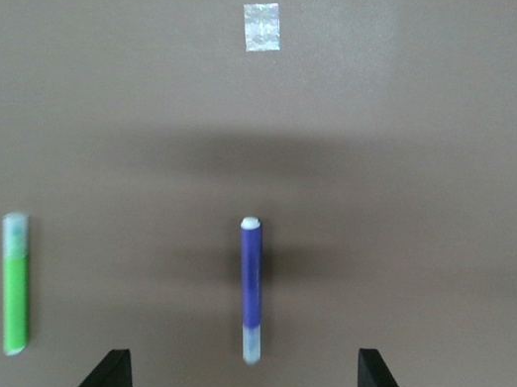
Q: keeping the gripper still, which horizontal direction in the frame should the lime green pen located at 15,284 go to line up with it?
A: Right
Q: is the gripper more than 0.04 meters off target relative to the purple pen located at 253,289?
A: No
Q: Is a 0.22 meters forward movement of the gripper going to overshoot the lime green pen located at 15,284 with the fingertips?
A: Yes
